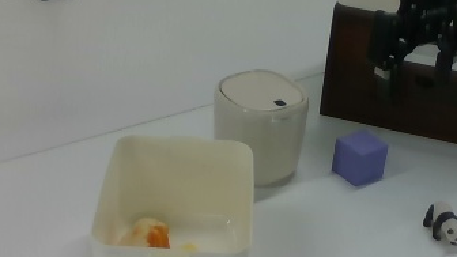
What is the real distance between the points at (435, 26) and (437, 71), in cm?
8.0
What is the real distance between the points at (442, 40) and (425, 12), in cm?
6.1
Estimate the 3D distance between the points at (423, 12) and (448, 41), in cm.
5.7
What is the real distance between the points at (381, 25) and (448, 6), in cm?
7.6
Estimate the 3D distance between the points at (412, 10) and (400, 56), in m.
0.054
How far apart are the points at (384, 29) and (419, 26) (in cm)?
4.8
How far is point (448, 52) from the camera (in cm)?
99.8
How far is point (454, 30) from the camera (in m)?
1.004
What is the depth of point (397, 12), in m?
0.930
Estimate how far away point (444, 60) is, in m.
1.004
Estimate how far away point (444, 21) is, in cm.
94.5
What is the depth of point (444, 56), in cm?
100.3
